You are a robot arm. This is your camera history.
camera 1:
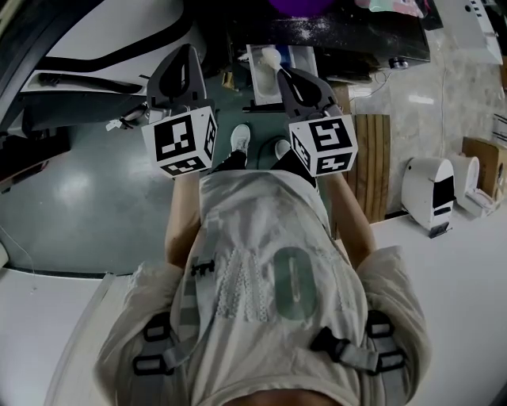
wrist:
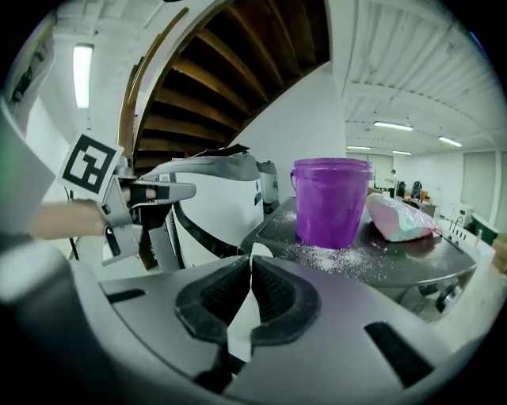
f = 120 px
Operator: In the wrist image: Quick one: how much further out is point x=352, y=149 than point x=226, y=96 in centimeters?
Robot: Roughly 296.8 centimeters.
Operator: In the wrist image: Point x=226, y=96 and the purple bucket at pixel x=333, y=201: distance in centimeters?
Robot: Roughly 134.4 centimeters.
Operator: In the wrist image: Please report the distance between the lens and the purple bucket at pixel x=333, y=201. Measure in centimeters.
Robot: Roughly 18.1 centimeters.
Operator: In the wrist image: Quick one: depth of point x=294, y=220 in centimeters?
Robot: Roughly 34.1 centimeters.
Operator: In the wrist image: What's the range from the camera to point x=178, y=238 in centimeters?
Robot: Roughly 47.1 centimeters.
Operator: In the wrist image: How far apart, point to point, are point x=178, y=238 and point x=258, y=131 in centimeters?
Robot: Roughly 153.6 centimeters.
